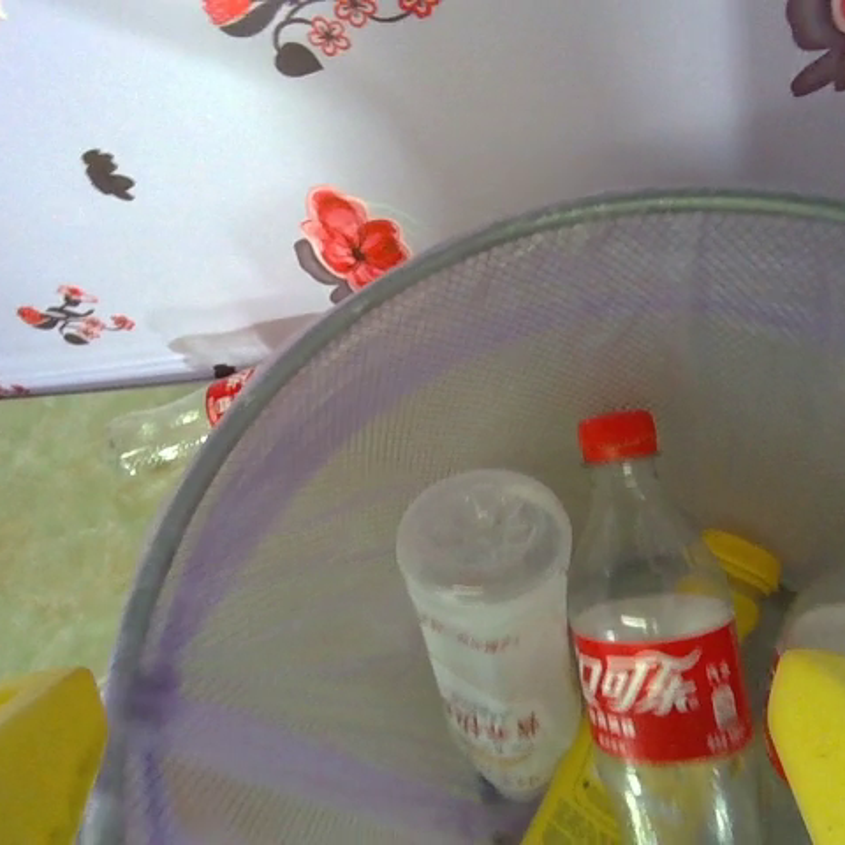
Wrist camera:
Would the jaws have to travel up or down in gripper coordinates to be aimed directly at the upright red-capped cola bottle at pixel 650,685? Down
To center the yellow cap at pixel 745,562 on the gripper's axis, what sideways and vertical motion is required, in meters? Right by 0.154 m, down by 0.127 m
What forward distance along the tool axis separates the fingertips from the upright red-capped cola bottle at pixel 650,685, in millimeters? 113 mm
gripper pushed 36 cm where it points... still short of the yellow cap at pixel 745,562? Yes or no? No
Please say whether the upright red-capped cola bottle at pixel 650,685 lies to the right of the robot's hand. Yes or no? Yes
